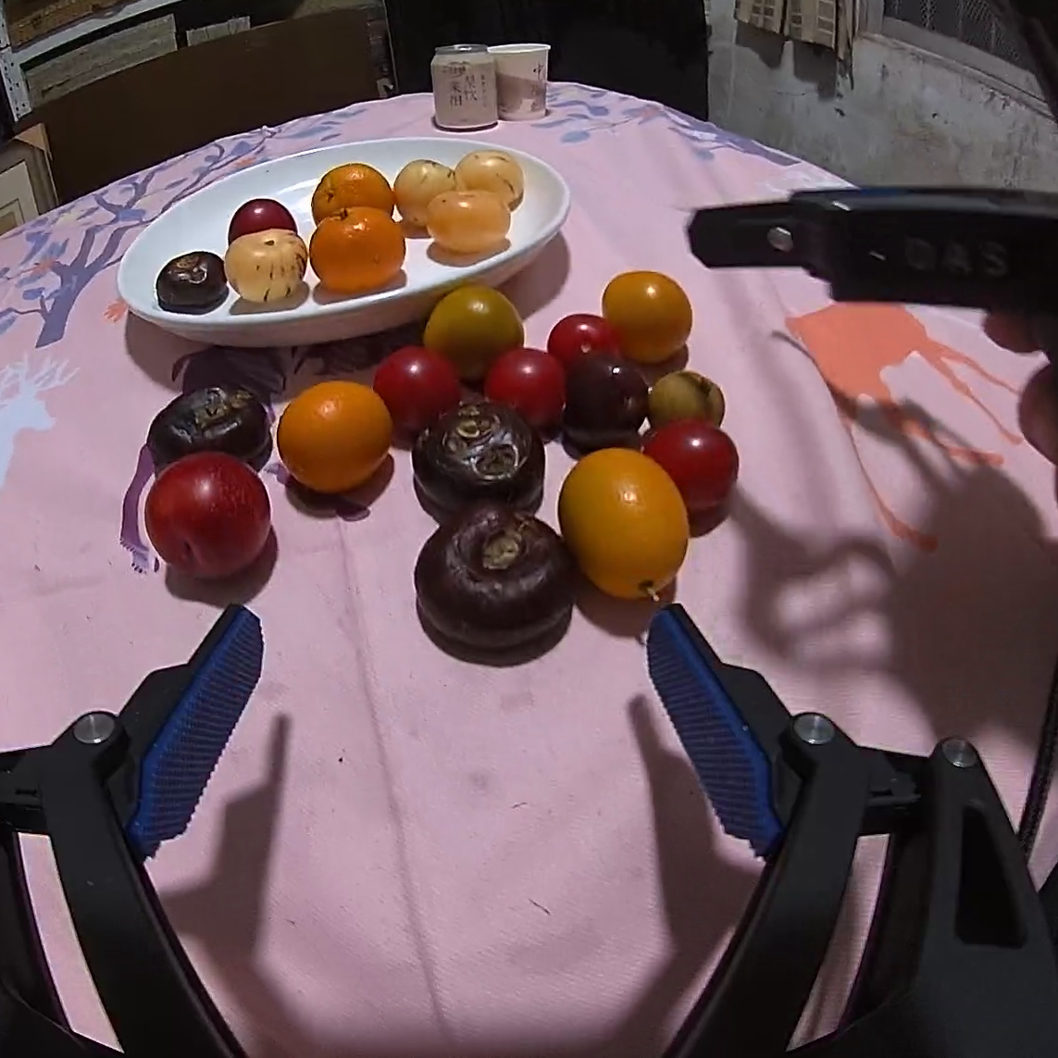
Determine the physical width of the smooth orange fruit at <334, 429>. 0.037 meters
Determine the physical width of the dark fruit at <494, 579>. 0.041 meters
I'm trying to figure out if the white oval dish or the smooth orange fruit at <334, 429> is closer to the camera. Which? The smooth orange fruit
